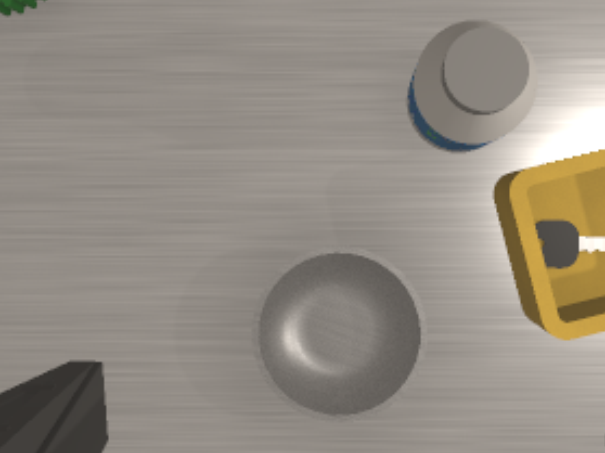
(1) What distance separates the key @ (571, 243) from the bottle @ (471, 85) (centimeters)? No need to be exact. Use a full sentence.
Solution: Measured point to point, the key @ (571, 243) and the bottle @ (471, 85) are 12 cm apart.
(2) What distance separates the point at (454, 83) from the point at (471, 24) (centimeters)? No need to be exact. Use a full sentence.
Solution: Measured point to point, the point at (454, 83) and the point at (471, 24) are 4 cm apart.
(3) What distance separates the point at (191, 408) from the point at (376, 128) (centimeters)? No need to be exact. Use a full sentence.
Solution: Measured point to point, the point at (191, 408) and the point at (376, 128) are 16 cm apart.
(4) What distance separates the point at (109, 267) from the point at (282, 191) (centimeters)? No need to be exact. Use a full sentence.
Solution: Measured point to point, the point at (109, 267) and the point at (282, 191) are 9 cm apart.
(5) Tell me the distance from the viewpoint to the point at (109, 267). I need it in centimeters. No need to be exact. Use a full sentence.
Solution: The point at (109, 267) lies at roughly 42 cm from the camera.
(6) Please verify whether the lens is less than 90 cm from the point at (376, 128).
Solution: yes
